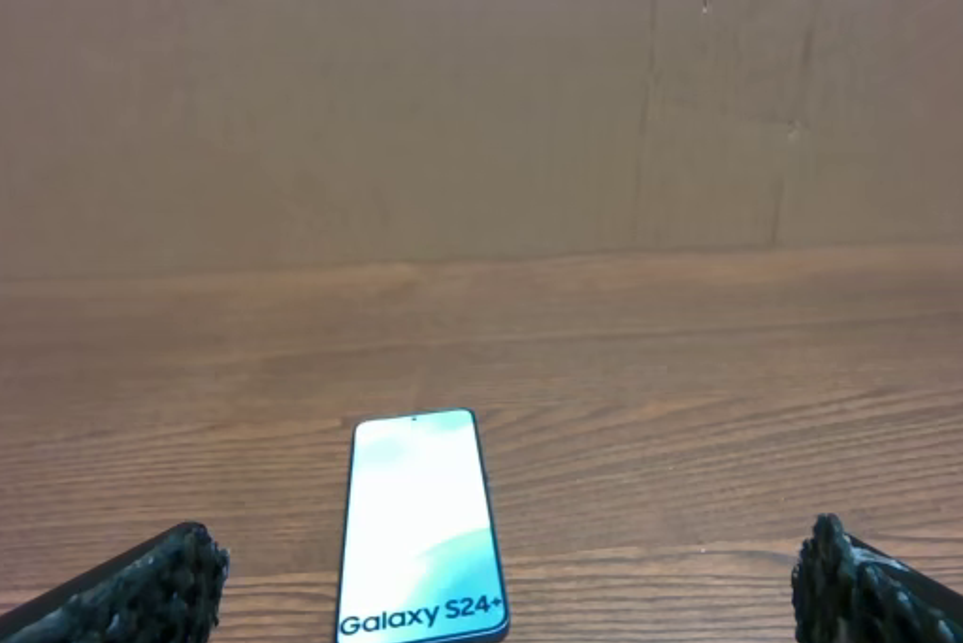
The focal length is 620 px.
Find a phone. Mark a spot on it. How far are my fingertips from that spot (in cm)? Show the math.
Where the fingertips would meet: at (511, 557), depth ~ 9.5 cm
Phone: at (423, 600), depth ~ 26.9 cm
Forward = object depth - fingertip depth = 26.9 - 9.5 = 17.4 cm
Right of the fingertips ~ -4.1 cm
Down from the fingertips ~ 8.1 cm
Straight-line distance = sqrt(forward**2 + right**2 + down**2) = sqrt(17.4**2 + (-4.1)**2 + 8.1**2) = 19.6 cm
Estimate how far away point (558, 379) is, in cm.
43.4
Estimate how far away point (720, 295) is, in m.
0.540
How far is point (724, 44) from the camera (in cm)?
54.2
